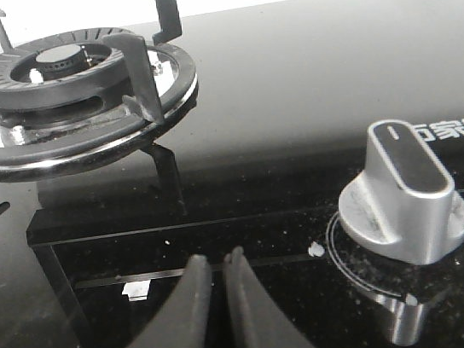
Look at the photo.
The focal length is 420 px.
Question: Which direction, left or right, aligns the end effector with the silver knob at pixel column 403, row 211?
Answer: right

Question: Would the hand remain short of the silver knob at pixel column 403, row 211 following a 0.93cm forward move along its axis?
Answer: yes

